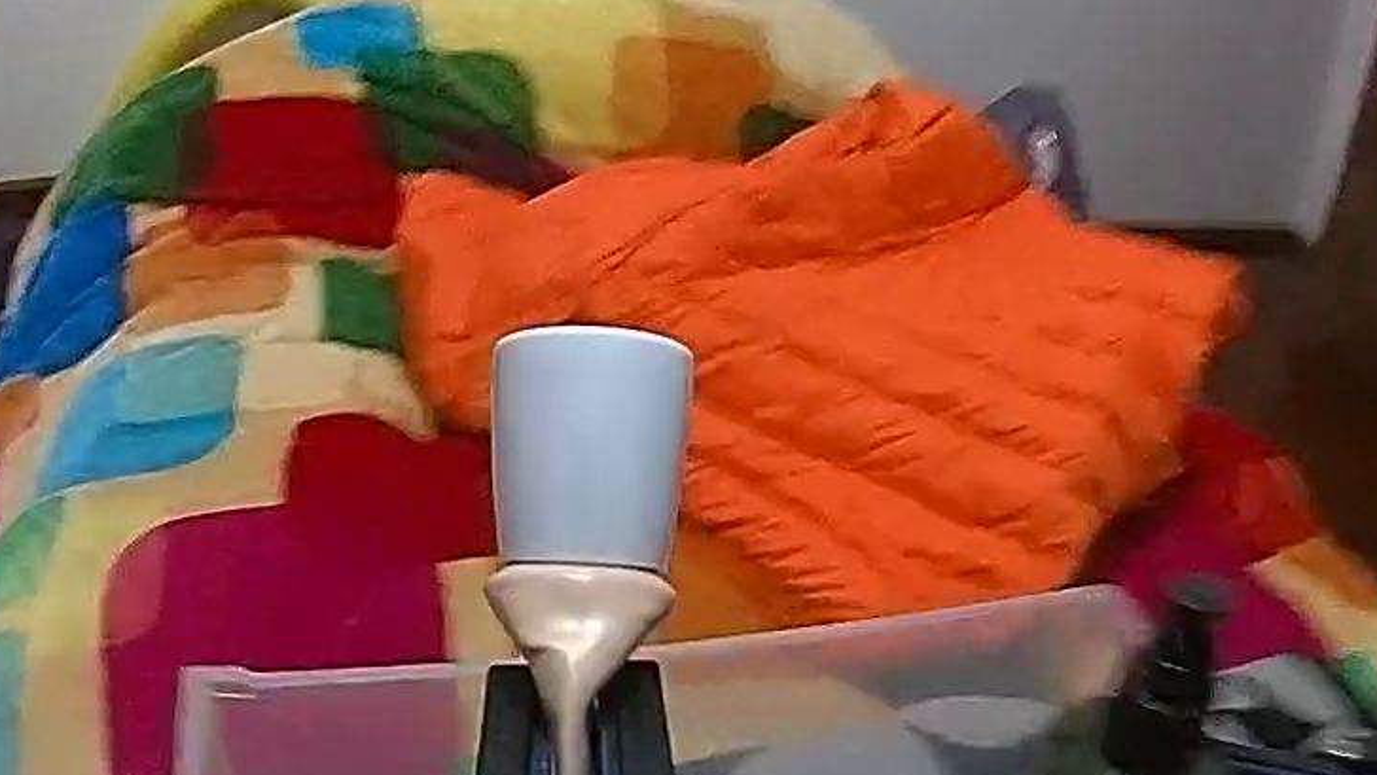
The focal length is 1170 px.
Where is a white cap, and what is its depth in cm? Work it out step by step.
Pixel: (591, 448)
Edge pixels: (581, 566), (595, 325)
Apparent size = sqrt((595 - 581)^2 + (566 - 325)^2) = 241 px
Real size ≈ 2.5 cm
Distance = focal length * real size / apparent size = 1170 * 2.5 / 241 = 12.1 cm
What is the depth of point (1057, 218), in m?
0.729
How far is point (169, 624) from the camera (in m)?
0.469
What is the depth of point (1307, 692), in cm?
38.4
